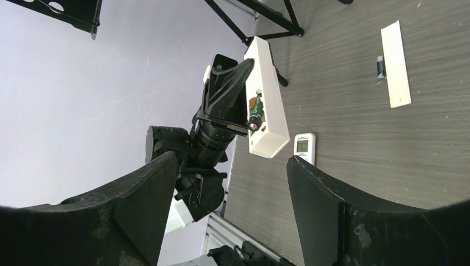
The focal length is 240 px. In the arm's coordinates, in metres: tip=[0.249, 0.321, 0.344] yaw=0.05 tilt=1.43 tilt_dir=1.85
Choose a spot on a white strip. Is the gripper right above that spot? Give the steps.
White strip: pixel (394, 55)
Going straight down, the gripper lands at: (446, 201)
Gap right in the picture ≈ 0.001 m
Gap up in the picture ≈ 0.238 m
Picture right, in the arm's axes = (cos(yaw), sin(yaw)) = (cos(0.05), sin(0.05)) = (0.999, 0.050)
Picture up, in the arm's axes = (-sin(yaw), cos(yaw)) = (-0.050, 0.999)
Move = gap right * picture right + gap up * picture up = 0.001 * (0.999, 0.050) + 0.238 * (-0.050, 0.999) = (-0.011, 0.238) m
New position = tip + move = (0.249, 0.321) + (-0.011, 0.238) = (0.238, 0.559) m
Length of the move = sqrt((-0.011)^2 + 0.238^2) = 0.238 m
Lined up (within 0.02 m)? 0.238 >= 0.02, so no
